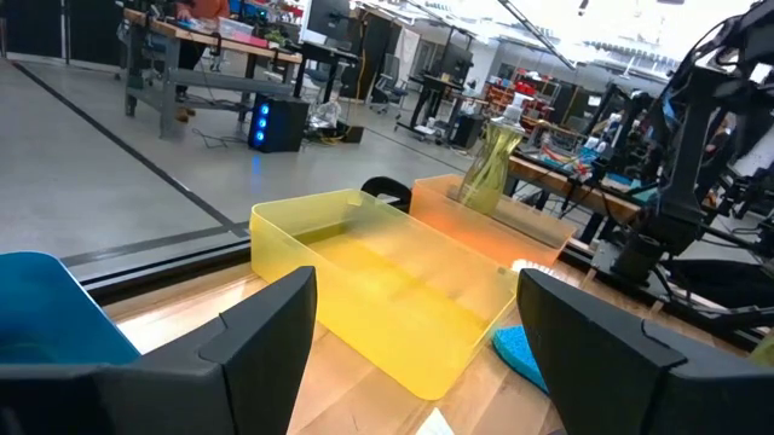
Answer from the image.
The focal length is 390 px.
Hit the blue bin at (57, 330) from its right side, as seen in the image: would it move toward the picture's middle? No.
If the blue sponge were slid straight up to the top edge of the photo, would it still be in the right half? Yes.
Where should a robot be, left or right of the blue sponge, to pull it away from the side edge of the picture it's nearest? Left.
